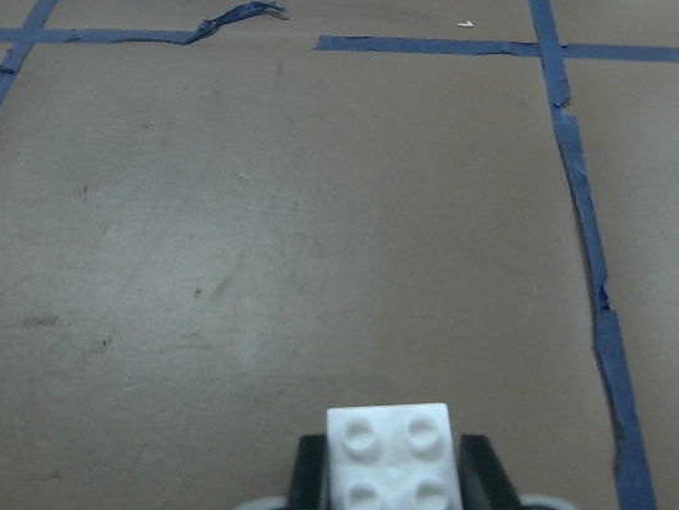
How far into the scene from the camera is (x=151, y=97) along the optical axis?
9.86 inches

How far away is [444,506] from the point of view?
13.7cm

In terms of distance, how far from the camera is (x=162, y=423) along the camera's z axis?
0.173 m

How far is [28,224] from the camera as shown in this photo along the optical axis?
0.214 meters

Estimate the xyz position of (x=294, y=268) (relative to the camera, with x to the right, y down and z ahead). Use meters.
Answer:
(-0.015, 0.005, 0.201)

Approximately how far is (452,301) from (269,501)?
0.276ft

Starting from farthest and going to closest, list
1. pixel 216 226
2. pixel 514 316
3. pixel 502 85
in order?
pixel 502 85 → pixel 216 226 → pixel 514 316

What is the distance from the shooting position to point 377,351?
0.602ft

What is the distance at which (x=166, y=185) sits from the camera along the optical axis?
22.3 centimetres

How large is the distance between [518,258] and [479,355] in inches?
1.58

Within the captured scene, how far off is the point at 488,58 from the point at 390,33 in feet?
0.153

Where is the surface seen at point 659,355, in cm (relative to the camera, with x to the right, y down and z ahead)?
(10.0, 3.1, 18.0)

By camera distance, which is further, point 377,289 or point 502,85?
point 502,85

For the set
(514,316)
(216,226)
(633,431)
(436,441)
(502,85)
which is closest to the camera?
(436,441)

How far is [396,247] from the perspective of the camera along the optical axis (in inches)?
8.08

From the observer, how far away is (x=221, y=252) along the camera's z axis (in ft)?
0.675

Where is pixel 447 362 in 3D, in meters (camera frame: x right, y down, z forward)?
(0.033, 0.033, 0.181)

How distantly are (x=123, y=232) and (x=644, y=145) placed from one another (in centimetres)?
20.2

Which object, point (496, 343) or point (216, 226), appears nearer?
point (496, 343)

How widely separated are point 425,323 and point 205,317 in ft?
0.235

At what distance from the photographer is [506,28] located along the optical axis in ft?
0.891

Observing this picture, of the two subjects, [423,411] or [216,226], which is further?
[216,226]

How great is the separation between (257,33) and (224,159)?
0.258ft
